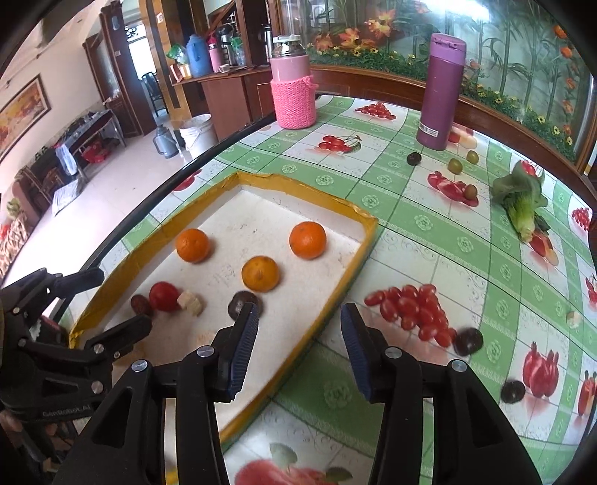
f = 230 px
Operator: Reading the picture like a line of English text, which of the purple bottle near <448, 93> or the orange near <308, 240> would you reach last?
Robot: The purple bottle.
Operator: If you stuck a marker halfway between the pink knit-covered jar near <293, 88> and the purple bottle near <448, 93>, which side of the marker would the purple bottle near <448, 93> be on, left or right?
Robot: Right.
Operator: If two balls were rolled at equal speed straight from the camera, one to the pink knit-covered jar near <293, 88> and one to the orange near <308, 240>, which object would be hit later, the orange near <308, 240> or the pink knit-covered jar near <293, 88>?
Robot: The pink knit-covered jar.
